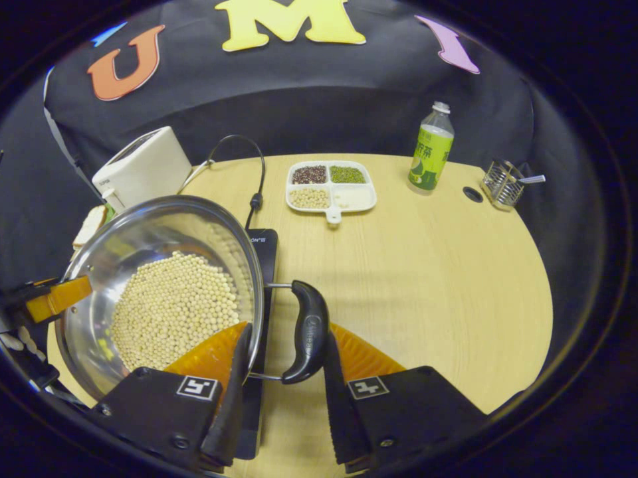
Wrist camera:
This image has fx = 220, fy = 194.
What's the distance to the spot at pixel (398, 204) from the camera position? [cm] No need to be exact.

38 cm

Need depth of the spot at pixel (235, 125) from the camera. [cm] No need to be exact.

47 cm

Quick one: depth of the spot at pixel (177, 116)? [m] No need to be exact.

0.40 m

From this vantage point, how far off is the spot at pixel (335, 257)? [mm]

307 mm

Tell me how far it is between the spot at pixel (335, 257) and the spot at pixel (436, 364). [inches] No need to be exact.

9 in

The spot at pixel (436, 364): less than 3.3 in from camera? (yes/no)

no

